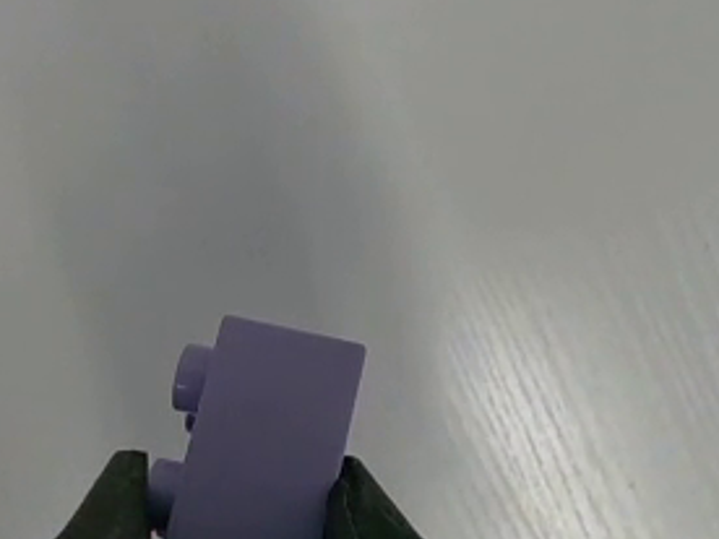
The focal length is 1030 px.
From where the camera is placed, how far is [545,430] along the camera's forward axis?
0.970ft

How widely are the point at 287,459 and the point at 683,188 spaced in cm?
20.5

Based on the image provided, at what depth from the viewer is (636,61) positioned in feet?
0.983

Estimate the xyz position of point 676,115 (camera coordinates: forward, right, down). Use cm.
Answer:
(29.8, 8.8, -4.3)

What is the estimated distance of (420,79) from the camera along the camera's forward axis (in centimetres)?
30.2

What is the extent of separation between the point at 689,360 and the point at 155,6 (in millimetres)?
185

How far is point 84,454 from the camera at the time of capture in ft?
0.986

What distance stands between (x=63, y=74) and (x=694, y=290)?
0.636ft

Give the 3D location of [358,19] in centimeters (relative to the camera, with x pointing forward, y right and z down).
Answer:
(30.3, -0.1, -7.2)

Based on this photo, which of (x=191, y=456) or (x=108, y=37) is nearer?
(x=191, y=456)

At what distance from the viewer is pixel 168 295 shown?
0.302m

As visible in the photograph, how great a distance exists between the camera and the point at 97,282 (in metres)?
0.303

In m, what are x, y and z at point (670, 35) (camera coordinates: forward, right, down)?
(0.300, 0.086, -0.065)

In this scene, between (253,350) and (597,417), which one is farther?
(597,417)

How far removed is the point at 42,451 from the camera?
30.1 centimetres

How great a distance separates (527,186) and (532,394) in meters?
0.059

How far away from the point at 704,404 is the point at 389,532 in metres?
0.208

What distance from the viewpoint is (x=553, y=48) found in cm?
30.1

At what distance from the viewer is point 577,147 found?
29.9 cm

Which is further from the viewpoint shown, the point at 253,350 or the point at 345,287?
the point at 345,287

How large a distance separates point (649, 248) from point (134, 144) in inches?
5.98
